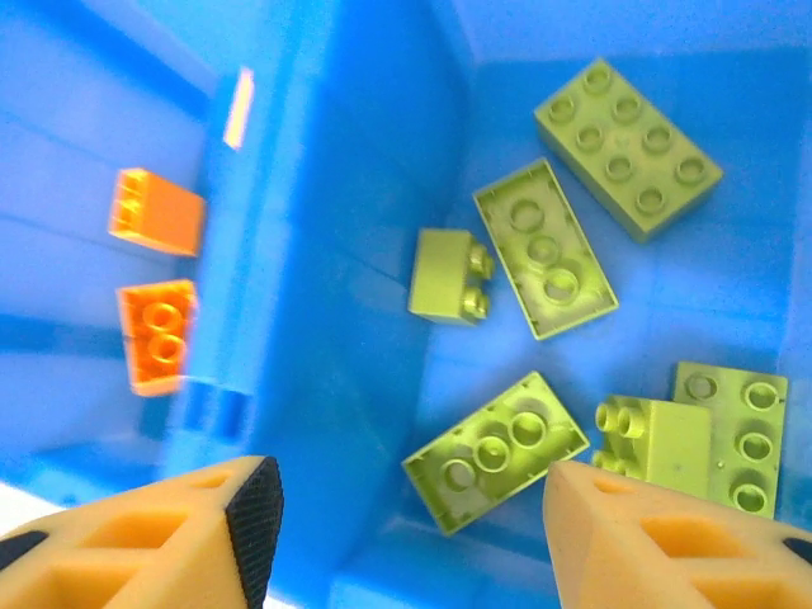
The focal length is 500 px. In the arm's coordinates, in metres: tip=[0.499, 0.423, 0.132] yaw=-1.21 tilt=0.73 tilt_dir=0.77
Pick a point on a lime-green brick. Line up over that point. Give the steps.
Lime-green brick: at (655, 438)
Going straight down, the gripper lands at: (497, 444)
Offset right in the image ≈ 0.052 m
Offset up in the image ≈ 0.004 m
Image right, in the arm's axes = (cos(yaw), sin(yaw)) = (cos(-1.21), sin(-1.21)) = (0.353, -0.936)
Image up, in the arm's axes = (-sin(yaw), cos(yaw)) = (0.936, 0.353)
Move = offset right × image right + offset up × image up = 0.052 × (0.353, -0.936) + 0.004 × (0.936, 0.353) = (0.022, -0.047) m
New position = tip + move = (0.499, 0.423) + (0.022, -0.047) = (0.521, 0.376) m
Distance to move = √(0.022² + (-0.047)²) = 0.052 m
Lined up already (within 0.02 m)? 0.052 ≥ 0.02, so no
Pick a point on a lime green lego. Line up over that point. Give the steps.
Lime green lego: at (495, 453)
Going straight down, the gripper lands at: (497, 444)
Offset right in the image ≈ 0.000 m
Offset up in the image ≈ -0.004 m
Image right, in the arm's axes = (cos(yaw), sin(yaw)) = (cos(-1.21), sin(-1.21)) = (0.353, -0.936)
Image up, in the arm's axes = (-sin(yaw), cos(yaw)) = (0.936, 0.353)
Move = offset right × image right + offset up × image up = 0.000 × (0.353, -0.936) + (-0.004) × (0.936, 0.353) = (-0.004, -0.001) m
New position = tip + move = (0.499, 0.423) + (-0.004, -0.001) = (0.495, 0.422) m
Distance to move = √((-0.004)² + (-0.001)²) = 0.004 m
Lined up already (within 0.02 m)? 0.004 < 0.02, so yes
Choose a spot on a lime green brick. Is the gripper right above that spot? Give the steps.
Lime green brick: at (562, 288)
Going straight down, the gripper lands at: (497, 444)
Offset right in the image ≈ 0.026 m
Offset up in the image ≈ 0.058 m
Image right, in the arm's axes = (cos(yaw), sin(yaw)) = (cos(-1.21), sin(-1.21)) = (0.353, -0.936)
Image up, in the arm's axes = (-sin(yaw), cos(yaw)) = (0.936, 0.353)
Move = offset right × image right + offset up × image up = 0.026 × (0.353, -0.936) + 0.058 × (0.936, 0.353) = (0.063, -0.004) m
New position = tip + move = (0.499, 0.423) + (0.063, -0.004) = (0.562, 0.419) m
Distance to move = √(0.063² + (-0.004)²) = 0.063 m
Lined up (within 0.02 m)? 0.063 ≥ 0.02, so no
